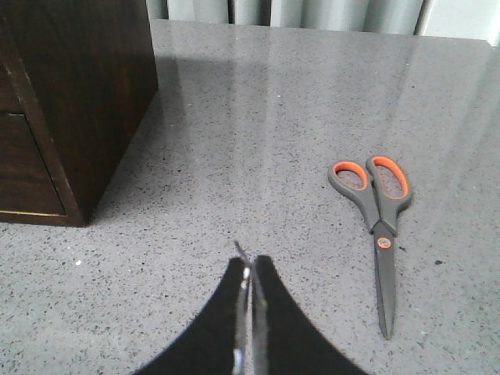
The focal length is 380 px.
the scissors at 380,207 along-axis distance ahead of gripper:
21.8 centimetres
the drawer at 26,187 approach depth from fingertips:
18.7 centimetres
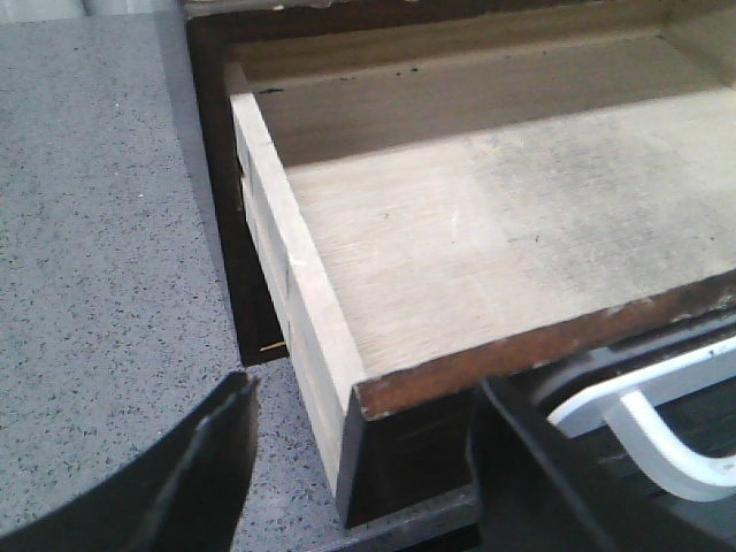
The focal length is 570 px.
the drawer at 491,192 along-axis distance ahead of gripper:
17.6 centimetres
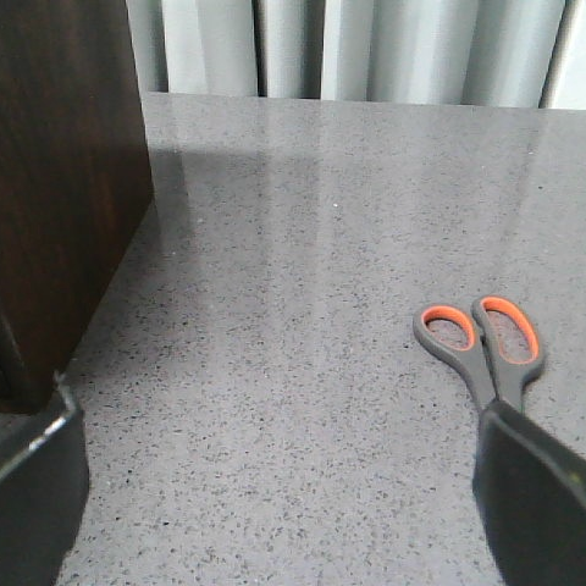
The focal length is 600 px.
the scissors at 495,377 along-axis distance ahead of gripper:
21.1 centimetres
